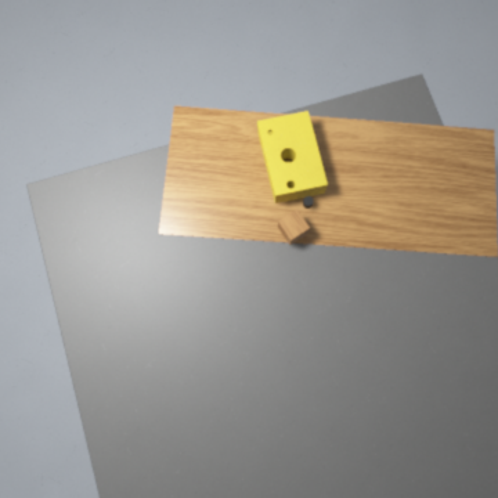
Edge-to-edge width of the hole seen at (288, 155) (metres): 0.031
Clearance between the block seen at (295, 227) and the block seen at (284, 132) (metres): 0.033
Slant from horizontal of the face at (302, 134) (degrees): 0
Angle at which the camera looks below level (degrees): 77
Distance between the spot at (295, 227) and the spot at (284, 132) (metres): 0.192
